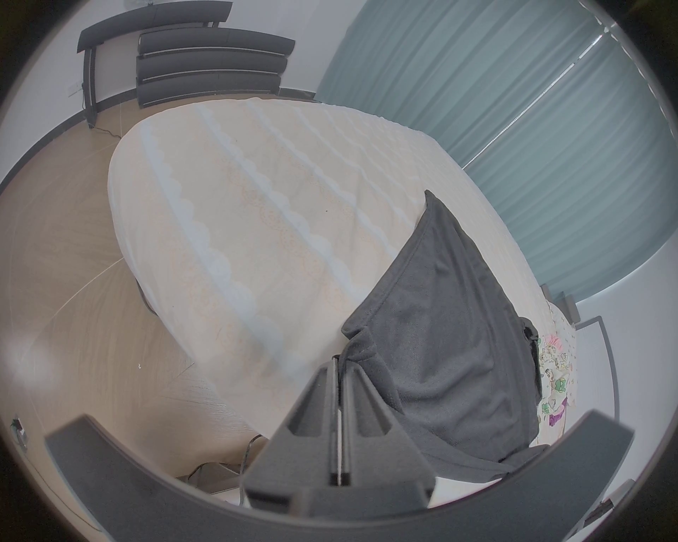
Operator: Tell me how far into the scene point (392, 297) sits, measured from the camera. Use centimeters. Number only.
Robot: 15.9
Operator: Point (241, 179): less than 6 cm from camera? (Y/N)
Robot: N.
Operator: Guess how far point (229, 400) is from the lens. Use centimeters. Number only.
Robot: 10.2
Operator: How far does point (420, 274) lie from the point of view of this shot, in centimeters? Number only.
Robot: 19.0
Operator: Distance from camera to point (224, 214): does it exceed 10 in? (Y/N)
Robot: N.
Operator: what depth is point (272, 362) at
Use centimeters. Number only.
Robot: 10.4
